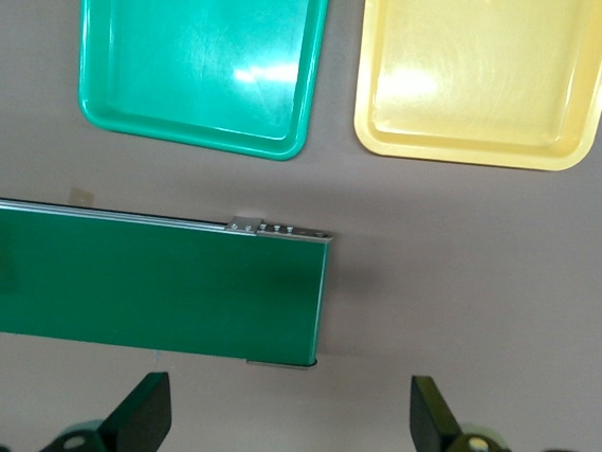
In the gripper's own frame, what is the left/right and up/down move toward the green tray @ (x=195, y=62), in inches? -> The in-plane displacement from the gripper axis to the green tray @ (x=195, y=62) amounts to 5.0 in to the left and 8.6 in up.
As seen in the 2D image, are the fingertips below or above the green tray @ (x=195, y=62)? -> The fingertips appear below the green tray @ (x=195, y=62) in the 2D image.
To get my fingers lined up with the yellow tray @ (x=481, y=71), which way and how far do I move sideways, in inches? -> Roughly 7.6 in to the right for the yellow tray @ (x=481, y=71).
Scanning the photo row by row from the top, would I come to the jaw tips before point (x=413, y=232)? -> No.
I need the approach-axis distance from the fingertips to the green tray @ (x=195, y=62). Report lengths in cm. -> 32.1 cm forward.
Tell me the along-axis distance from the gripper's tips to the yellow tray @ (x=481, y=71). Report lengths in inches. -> It's 12.3 in.
